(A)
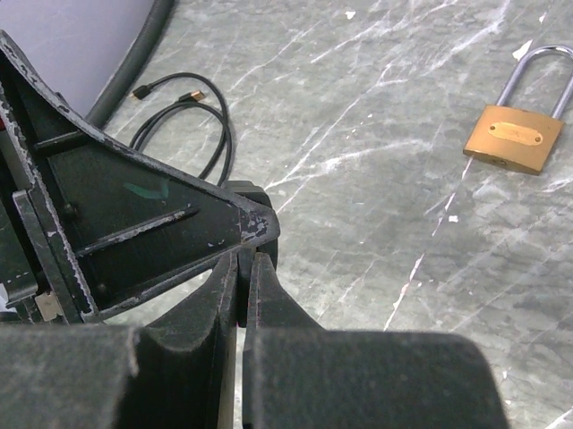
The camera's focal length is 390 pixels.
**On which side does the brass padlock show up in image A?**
right

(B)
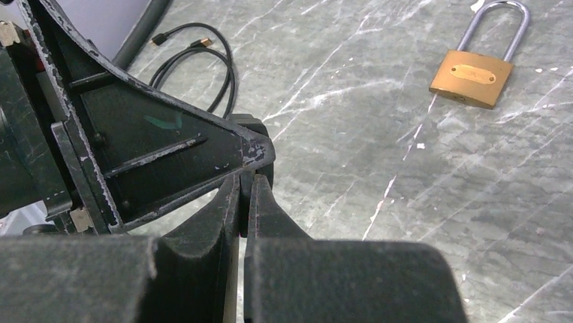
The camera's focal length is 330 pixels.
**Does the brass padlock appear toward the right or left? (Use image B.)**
right

